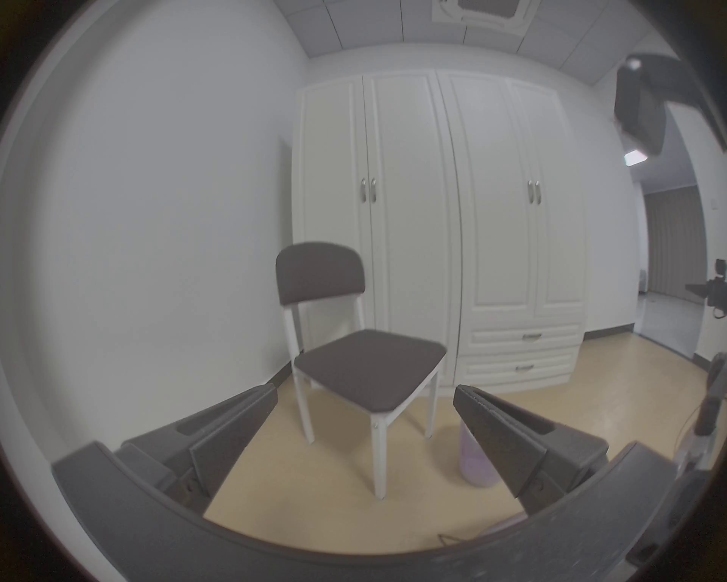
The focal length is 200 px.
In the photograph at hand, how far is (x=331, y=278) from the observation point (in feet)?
2.325

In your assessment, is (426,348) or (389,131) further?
(389,131)

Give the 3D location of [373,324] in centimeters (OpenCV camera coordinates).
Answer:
(5.3, 15.5, 93.1)

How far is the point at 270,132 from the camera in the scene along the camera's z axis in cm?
95.6

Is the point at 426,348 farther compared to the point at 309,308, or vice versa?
the point at 309,308

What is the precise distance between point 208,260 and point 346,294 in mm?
586

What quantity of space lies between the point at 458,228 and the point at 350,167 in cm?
57.2

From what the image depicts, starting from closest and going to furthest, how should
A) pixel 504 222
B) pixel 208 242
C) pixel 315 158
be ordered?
1. pixel 208 242
2. pixel 504 222
3. pixel 315 158

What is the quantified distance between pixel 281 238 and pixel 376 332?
2.830 feet

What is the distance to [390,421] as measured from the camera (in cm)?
40.7

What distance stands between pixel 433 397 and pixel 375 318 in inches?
17.00

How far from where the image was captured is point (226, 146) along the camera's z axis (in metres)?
0.663

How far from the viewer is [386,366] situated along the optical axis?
1.698ft

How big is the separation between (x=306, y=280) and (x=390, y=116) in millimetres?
881

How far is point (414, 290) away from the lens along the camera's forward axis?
870 mm

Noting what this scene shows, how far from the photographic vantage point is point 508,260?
76.6cm

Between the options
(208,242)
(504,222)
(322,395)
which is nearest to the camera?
(208,242)

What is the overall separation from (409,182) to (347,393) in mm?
848

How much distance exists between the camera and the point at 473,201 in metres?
0.755

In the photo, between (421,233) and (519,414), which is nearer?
(519,414)

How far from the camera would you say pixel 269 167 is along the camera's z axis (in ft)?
3.291

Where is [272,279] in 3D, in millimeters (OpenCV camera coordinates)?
(-533, -77, 1100)

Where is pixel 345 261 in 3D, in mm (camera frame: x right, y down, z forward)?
(-67, -121, 772)
